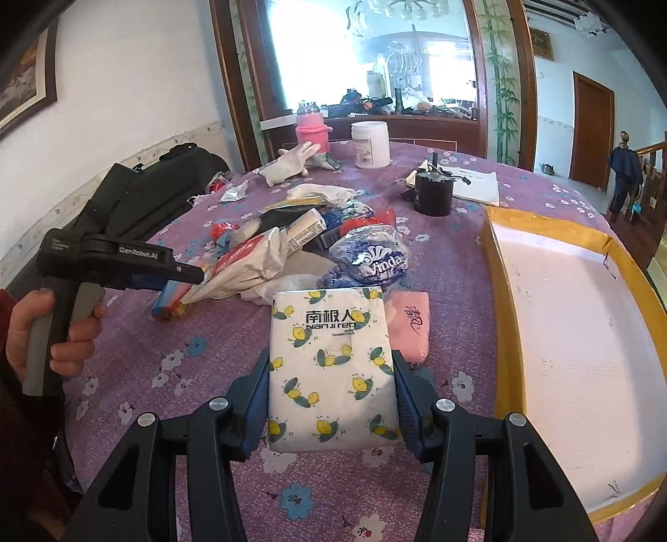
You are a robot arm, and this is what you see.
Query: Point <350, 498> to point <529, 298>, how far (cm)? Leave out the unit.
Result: 22.5
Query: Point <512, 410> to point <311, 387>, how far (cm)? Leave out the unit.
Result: 10.9
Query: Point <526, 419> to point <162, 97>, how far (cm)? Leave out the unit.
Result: 196.9
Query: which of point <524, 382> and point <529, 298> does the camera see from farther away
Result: point <529, 298>
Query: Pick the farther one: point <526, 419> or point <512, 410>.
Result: point <512, 410>
